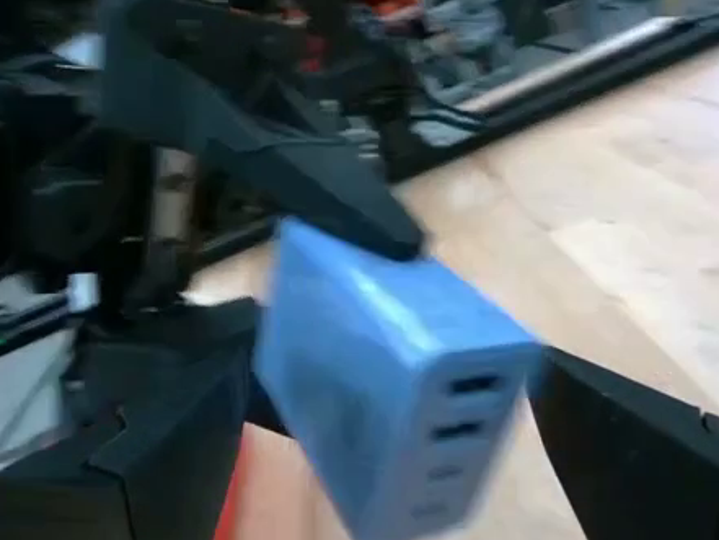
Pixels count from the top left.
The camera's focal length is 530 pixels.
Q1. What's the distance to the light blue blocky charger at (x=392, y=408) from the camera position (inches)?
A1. About 3.2 in.

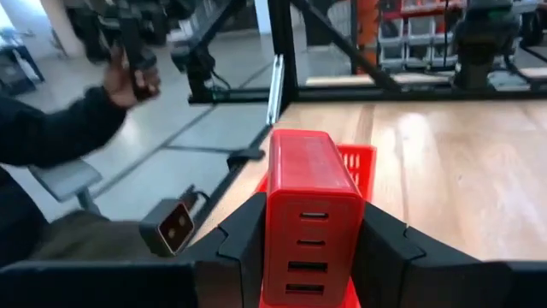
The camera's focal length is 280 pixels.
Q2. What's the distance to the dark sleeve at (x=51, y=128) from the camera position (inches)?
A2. About 22.8 in.

